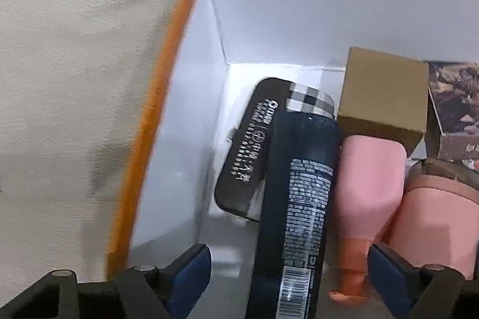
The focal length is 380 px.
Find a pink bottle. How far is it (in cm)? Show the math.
Location: (373, 163)
Edge pixels: (352, 305), (376, 138)
Span in pixels = √((376 − 352)² + (305 − 138)²) = 169 px
Real span ≈ 10.2 cm
Depth = focal length × real span ÷ span in pixels = 380 × 10.2 ÷ 169 = 22.9 cm
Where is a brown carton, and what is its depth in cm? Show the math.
Location: (384, 97)
Edge pixels: (341, 93), (427, 109)
Span in pixels = √((427 − 341)² + (109 − 93)²) = 87 px
Real span ≈ 5.8 cm
Depth = focal length × real span ÷ span in pixels = 380 × 5.8 ÷ 87 = 25.3 cm
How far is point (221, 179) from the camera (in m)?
0.245
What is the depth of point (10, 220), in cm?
26.1
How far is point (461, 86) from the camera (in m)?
0.249
